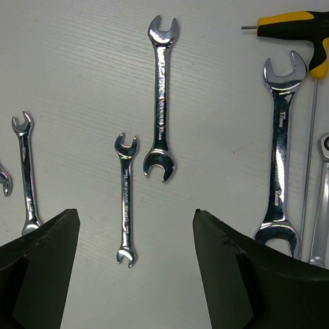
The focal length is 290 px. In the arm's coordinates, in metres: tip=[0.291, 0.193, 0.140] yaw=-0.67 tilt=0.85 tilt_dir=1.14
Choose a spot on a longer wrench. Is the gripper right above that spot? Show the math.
Longer wrench: at (160, 96)
Where the gripper would land: (173, 191)
Offset right in the picture ~ -0.012 m
Offset up in the picture ~ 0.090 m
Picture right, in the arm's axes = (cos(yaw), sin(yaw)) = (cos(-0.67), sin(-0.67)) = (0.784, -0.621)
Picture up, in the arm's axes = (-sin(yaw), cos(yaw)) = (0.621, 0.784)
Move = offset right * picture right + offset up * picture up = -0.012 * (0.784, -0.621) + 0.090 * (0.621, 0.784) = (0.046, 0.078) m
Goal = tip + move = (0.291, 0.193) + (0.046, 0.078) = (0.337, 0.271) m
Length of the move = sqrt(0.046**2 + 0.078**2) = 0.091 m
Lined up (within 0.02 m)? 0.091 >= 0.02, so no
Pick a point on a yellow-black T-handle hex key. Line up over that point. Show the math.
Yellow-black T-handle hex key: at (310, 30)
Where the gripper would land: (173, 191)
Offset right in the picture ~ 0.112 m
Offset up in the picture ~ 0.134 m
Picture right, in the arm's axes = (cos(yaw), sin(yaw)) = (cos(-0.67), sin(-0.67)) = (0.784, -0.621)
Picture up, in the arm's axes = (-sin(yaw), cos(yaw)) = (0.621, 0.784)
Move = offset right * picture right + offset up * picture up = 0.112 * (0.784, -0.621) + 0.134 * (0.621, 0.784) = (0.171, 0.036) m
Goal = tip + move = (0.291, 0.193) + (0.171, 0.036) = (0.462, 0.229) m
Length of the move = sqrt(0.171**2 + 0.036**2) = 0.175 m
Lined up already (within 0.02 m)? 0.175 >= 0.02, so no
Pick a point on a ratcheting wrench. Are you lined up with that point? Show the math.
Ratcheting wrench: at (325, 199)
Where the gripper would land: (173, 191)
Offset right in the picture ~ 0.130 m
Offset up in the picture ~ -0.004 m
Picture right, in the arm's axes = (cos(yaw), sin(yaw)) = (cos(-0.67), sin(-0.67)) = (0.784, -0.621)
Picture up, in the arm's axes = (-sin(yaw), cos(yaw)) = (0.621, 0.784)
Move = offset right * picture right + offset up * picture up = 0.130 * (0.784, -0.621) + (-0.004) * (0.621, 0.784) = (0.099, -0.084) m
Goal = tip + move = (0.291, 0.193) + (0.099, -0.084) = (0.390, 0.109) m
Length of the move = sqrt(0.099**2 + (-0.084)**2) = 0.130 m
Lined up (within 0.02 m)? 0.130 >= 0.02, so no
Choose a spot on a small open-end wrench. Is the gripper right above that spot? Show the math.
Small open-end wrench: at (126, 197)
Where the gripper would land: (173, 191)
Offset right in the picture ~ -0.047 m
Offset up in the picture ~ -0.007 m
Picture right, in the arm's axes = (cos(yaw), sin(yaw)) = (cos(-0.67), sin(-0.67)) = (0.784, -0.621)
Picture up, in the arm's axes = (-sin(yaw), cos(yaw)) = (0.621, 0.784)
Move = offset right * picture right + offset up * picture up = -0.047 * (0.784, -0.621) + (-0.007) * (0.621, 0.784) = (-0.041, 0.024) m
Goal = tip + move = (0.291, 0.193) + (-0.041, 0.024) = (0.250, 0.217) m
Length of the move = sqrt((-0.041)**2 + 0.024**2) = 0.048 m
Lined up (within 0.02 m)? 0.048 >= 0.02, so no
